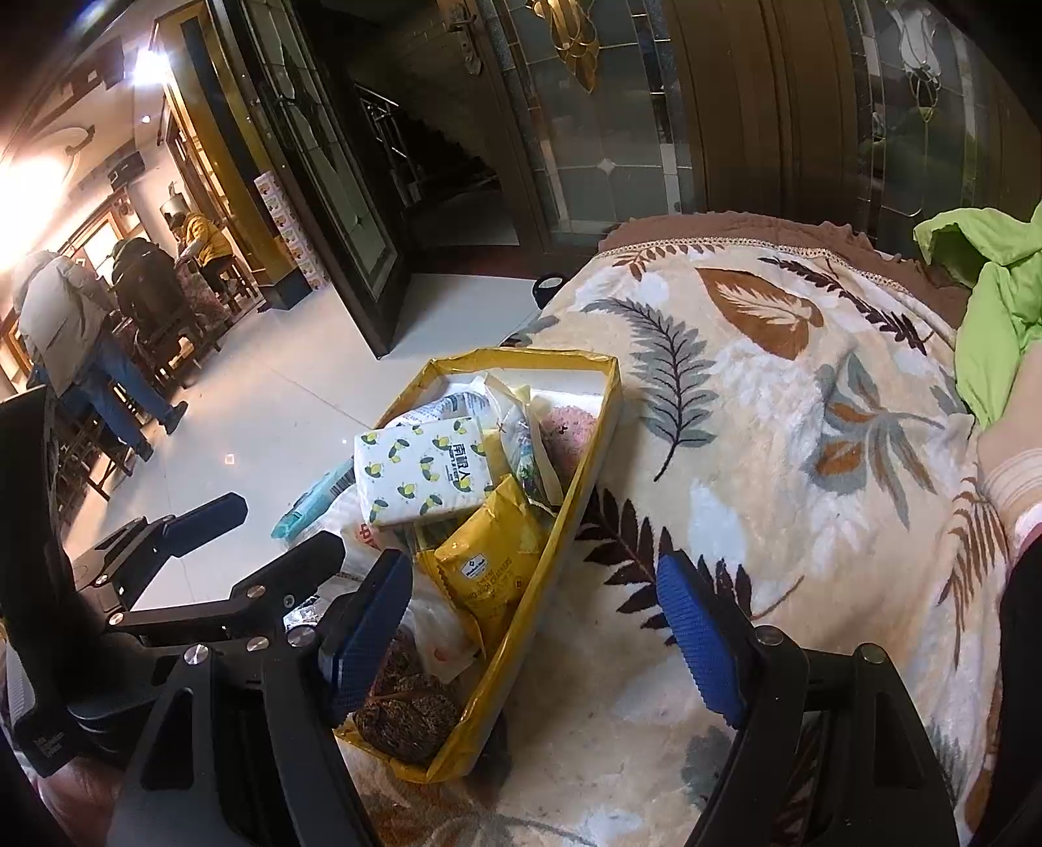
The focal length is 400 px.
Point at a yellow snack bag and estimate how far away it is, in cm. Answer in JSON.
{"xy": [494, 559], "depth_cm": 18.9}
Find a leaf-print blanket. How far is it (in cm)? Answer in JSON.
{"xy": [781, 424], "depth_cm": 25.3}
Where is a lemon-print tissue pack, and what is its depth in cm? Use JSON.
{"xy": [427, 470], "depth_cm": 21.1}
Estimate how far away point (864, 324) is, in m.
0.29
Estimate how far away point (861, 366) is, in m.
0.27
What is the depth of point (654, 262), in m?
0.42
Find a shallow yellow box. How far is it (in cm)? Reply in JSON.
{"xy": [586, 470], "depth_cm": 23.7}
